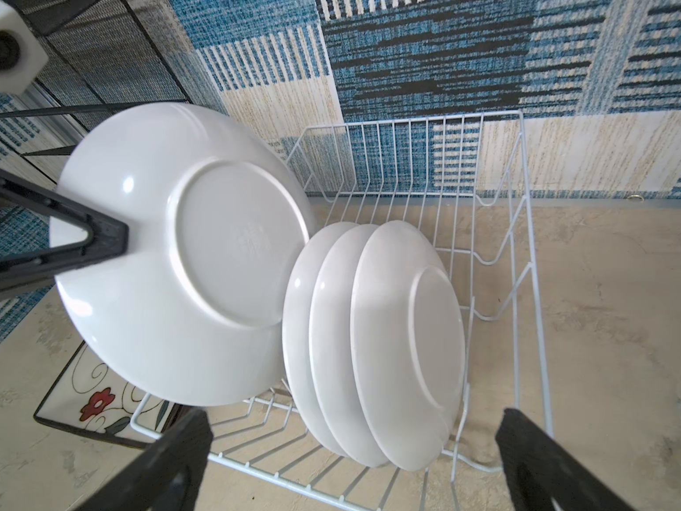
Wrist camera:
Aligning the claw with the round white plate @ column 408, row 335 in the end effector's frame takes 4 cm right and 6 cm down.
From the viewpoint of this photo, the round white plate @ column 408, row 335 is 22 cm away.
